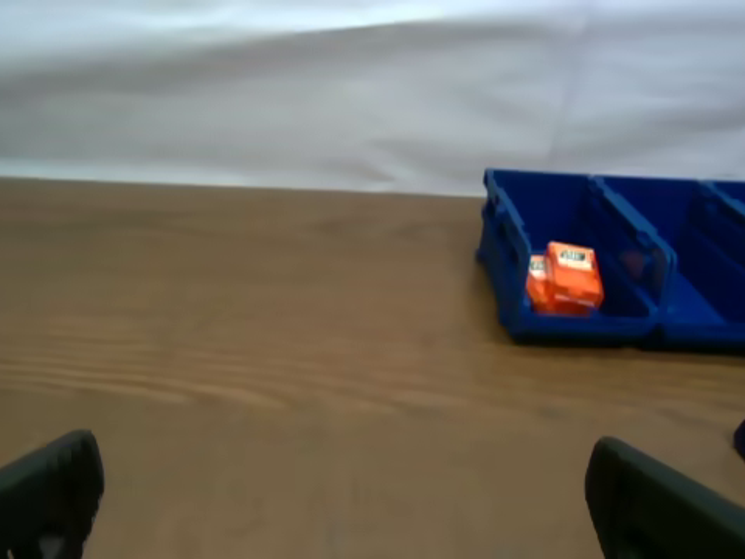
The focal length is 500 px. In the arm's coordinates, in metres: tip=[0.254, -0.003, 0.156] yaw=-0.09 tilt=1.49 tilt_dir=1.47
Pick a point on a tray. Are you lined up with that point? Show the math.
Tray: at (578, 323)
Where the gripper would land if lowered vertically: below the image
Error right in the image ~ 0.165 m
Error up in the image ~ 0.237 m
Image right, in the arm's axes = (cos(yaw), sin(yaw)) = (cos(-0.09), sin(-0.09)) = (0.996, -0.090)
Image up, in the arm's axes = (-sin(yaw), cos(yaw)) = (0.090, 0.996)
Move = error right * image right + error up * image up = 0.165 * (0.996, -0.090) + 0.237 * (0.090, 0.996) = (0.186, 0.221) m
Target = tip + move = (0.254, -0.003) + (0.186, 0.221) = (0.440, 0.218) m
Length of the move = sqrt(0.186**2 + 0.221**2) = 0.289 m
Lined up (within 0.02 m)? 0.289 >= 0.02, so no
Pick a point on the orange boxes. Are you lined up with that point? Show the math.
Orange boxes: at (565, 278)
Where the gripper would land if lowered vertically: below the image
Error right in the image ~ 0.160 m
Error up in the image ~ 0.265 m
Image right, in the arm's axes = (cos(yaw), sin(yaw)) = (cos(-0.09), sin(-0.09)) = (0.996, -0.090)
Image up, in the arm's axes = (-sin(yaw), cos(yaw)) = (0.090, 0.996)
Move = error right * image right + error up * image up = 0.160 * (0.996, -0.090) + 0.265 * (0.090, 0.996) = (0.183, 0.250) m
Target = tip + move = (0.254, -0.003) + (0.183, 0.250) = (0.437, 0.247) m
Length of the move = sqrt(0.183**2 + 0.250**2) = 0.310 m
Lined up (within 0.02 m)? 0.310 >= 0.02, so no
